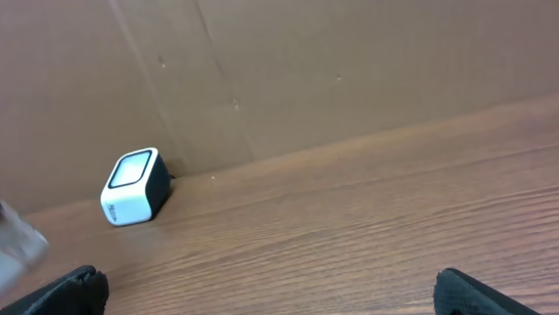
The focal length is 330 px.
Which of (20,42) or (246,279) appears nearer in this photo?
(246,279)

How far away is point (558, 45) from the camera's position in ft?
1.707

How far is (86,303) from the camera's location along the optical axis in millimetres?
85

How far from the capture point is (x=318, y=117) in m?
0.612

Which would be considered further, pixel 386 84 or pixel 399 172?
pixel 386 84

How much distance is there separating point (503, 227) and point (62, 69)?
73.6 centimetres

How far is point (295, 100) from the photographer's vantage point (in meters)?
0.602

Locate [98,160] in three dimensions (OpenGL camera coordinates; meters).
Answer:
(-0.388, -0.006, -0.705)

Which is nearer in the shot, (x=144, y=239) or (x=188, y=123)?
(x=144, y=239)

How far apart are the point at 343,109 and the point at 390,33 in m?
0.145

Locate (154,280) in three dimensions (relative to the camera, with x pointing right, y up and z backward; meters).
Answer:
(-0.157, -0.155, -0.412)

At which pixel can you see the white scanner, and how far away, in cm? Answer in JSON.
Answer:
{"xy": [136, 185], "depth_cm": 55.0}

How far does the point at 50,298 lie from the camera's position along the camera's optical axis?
2.85 inches

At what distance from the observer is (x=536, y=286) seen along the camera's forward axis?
0.862 feet

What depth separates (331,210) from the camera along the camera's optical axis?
438 millimetres

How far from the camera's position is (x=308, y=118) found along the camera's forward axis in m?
0.615

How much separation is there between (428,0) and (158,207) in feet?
1.836

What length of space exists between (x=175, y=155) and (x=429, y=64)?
0.504 metres
